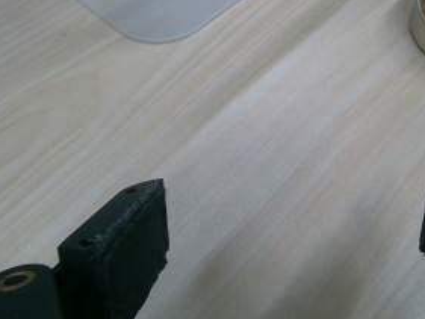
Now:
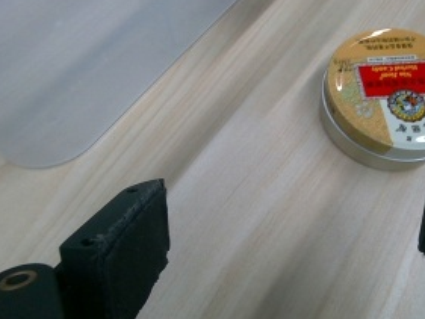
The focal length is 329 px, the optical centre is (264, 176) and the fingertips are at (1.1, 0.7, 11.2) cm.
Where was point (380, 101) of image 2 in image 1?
out of view
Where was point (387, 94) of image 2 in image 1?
out of view
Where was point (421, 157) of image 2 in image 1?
out of view
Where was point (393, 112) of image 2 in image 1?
out of view
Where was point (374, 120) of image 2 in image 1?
out of view
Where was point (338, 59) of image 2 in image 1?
out of view
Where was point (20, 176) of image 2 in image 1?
[134, 47]
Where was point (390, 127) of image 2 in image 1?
out of view
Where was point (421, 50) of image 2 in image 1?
out of view
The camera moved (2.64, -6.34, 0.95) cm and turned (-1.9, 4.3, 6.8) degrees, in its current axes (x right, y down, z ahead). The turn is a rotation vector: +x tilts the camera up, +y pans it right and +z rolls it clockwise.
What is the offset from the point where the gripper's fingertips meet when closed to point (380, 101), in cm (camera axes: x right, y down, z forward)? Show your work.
Same point in image 1: out of view, so can't triangulate
Depth by eye ≈ 14.7 cm
Right of the camera = (x − centre x) × depth ÷ focal length = (380 − 264) × 14.7 ÷ 329 = 5.2 cm
Down from the camera = (y − centre y) × depth ÷ focal length = (101 − 176) × 14.7 ÷ 329 = -3.4 cm
From the fingertips = (right, down, depth) − fingertips = (5.2, -3.4, 14.7) − (1.1, 0.7, 11.2) = (4.1, -4.1, 3.5) cm
Between the fingers? no
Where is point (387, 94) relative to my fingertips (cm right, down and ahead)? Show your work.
Same point in image 1: out of view, so can't triangulate
Depth by eye ≈ 14.9 cm
Right of the camera = (x − centre x) × depth ÷ focal length = (387 − 264) × 14.9 ÷ 329 = 5.6 cm
Down from the camera = (y − centre y) × depth ÷ focal length = (94 − 176) × 14.9 ÷ 329 = -3.7 cm
From the fingertips = (right, down, depth) − fingertips = (5.6, -3.7, 14.9) − (1.1, 0.7, 11.2) = (4.5, -4.4, 3.7) cm
Between the fingers? no
